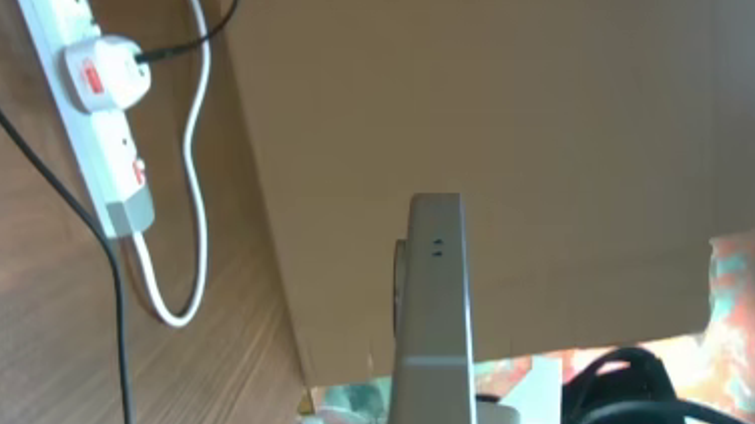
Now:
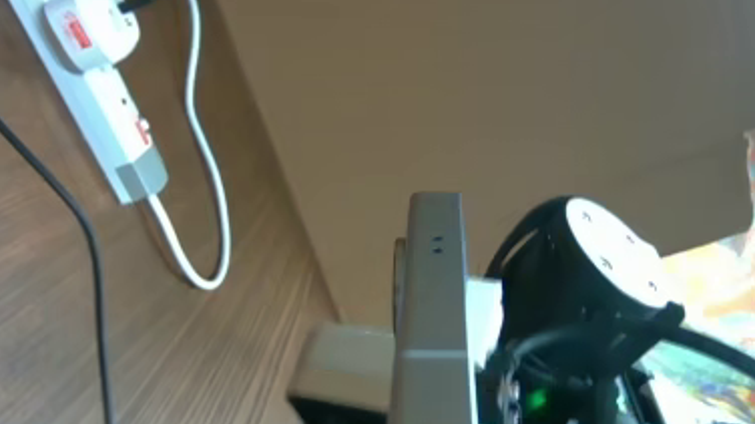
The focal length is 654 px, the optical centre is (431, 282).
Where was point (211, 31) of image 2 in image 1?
[219, 74]
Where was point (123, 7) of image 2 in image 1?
[139, 58]
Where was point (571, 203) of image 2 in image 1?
moved
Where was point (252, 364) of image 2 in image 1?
[206, 403]
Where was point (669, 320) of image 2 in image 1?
moved
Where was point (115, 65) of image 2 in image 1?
[123, 110]
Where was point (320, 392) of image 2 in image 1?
moved
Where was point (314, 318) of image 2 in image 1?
[275, 358]
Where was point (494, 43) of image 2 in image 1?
[486, 124]
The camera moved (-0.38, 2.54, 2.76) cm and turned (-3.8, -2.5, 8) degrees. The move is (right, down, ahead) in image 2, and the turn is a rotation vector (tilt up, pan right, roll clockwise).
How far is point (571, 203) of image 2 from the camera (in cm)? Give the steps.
Same point in image 1: it moved, so can't triangulate
Depth by eye ≈ 25.8 cm
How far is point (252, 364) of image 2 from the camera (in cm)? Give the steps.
Same point in image 1: (206, 403)
Lens distortion: small
Corrected for the turn = (206, 403) rotated by (3.8, 2.5, -8) degrees = (255, 385)
Shift in y = 385 − 364 = 21 px
Pixels from centre = 385 − 282 = 103 px
Depth = (focal length × move down − pixels from centre × move ahead) / shift = (654 × 2.54 − 103 × 2.76) / 21 = (1661.16 − 284.28) / 21 = 1376.88 / 21 = 65.6 cm
